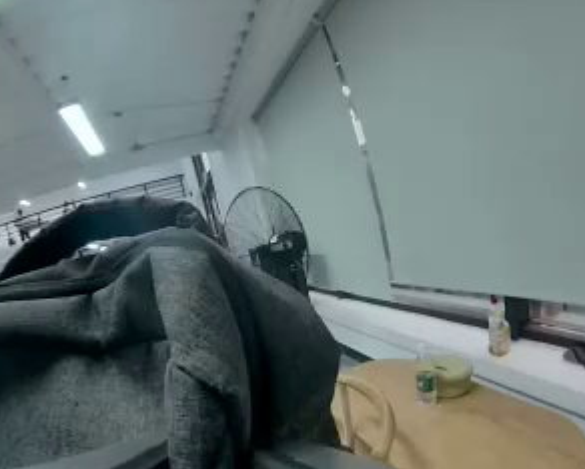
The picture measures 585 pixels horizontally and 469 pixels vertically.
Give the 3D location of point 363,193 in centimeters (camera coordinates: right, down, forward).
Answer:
(57.9, -33.5, 256.3)

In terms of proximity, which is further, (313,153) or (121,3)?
(313,153)

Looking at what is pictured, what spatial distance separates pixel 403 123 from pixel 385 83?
0.309 meters

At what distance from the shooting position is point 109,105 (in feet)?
10.305

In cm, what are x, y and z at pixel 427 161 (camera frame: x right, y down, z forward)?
(84.4, -45.8, 192.6)

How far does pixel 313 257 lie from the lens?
359.9 cm

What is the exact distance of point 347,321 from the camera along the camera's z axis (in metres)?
2.777

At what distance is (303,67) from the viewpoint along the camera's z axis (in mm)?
2867

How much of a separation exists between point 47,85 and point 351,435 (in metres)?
3.639

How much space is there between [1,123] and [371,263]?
160.72 inches

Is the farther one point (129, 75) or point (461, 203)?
point (129, 75)

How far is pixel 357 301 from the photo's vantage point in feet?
10.159

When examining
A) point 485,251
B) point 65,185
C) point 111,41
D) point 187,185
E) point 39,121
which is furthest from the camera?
point 187,185

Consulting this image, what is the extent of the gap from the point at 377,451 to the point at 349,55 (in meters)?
2.502

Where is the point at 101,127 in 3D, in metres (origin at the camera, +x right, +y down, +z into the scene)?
(-2.450, -1.535, 3.494)

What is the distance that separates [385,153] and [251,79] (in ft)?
6.314

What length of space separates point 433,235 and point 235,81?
2914mm

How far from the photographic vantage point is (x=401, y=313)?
2440 mm

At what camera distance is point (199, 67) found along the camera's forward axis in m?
3.207

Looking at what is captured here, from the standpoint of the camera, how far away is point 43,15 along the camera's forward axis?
155.2 cm

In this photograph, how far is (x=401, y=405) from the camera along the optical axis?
1098mm

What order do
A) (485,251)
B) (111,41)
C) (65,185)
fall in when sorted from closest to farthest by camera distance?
(485,251) < (111,41) < (65,185)

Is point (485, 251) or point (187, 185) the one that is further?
point (187, 185)
